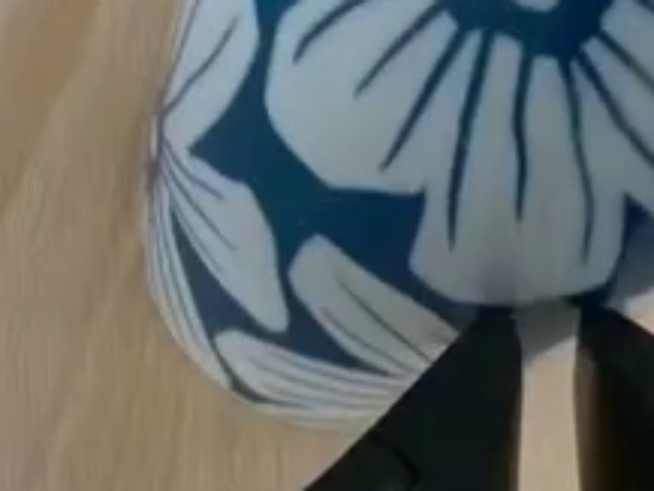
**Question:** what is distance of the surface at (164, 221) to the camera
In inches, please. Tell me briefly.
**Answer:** It's roughly 6 inches from the lens.

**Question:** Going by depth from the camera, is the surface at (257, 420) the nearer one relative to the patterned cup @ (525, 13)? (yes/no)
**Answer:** No

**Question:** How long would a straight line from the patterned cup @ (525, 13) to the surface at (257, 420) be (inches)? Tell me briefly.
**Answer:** Around 4 inches, point to point.

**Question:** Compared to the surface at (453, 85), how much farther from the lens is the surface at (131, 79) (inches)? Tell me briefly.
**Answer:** Roughly 4 inches.

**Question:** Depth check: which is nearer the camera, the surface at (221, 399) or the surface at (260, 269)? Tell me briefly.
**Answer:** The surface at (260, 269), by the look of it.

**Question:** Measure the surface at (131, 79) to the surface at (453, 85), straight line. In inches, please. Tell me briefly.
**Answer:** approx 4 inches

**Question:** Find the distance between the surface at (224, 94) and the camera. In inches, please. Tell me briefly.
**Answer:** Somewhere near 5 inches.

